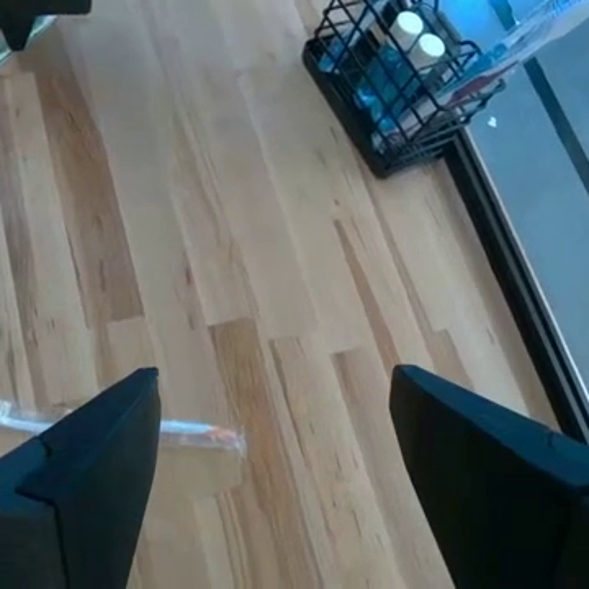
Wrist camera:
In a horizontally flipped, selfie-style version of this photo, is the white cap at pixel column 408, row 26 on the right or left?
Left.
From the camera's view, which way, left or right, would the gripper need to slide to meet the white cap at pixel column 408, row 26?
Right.
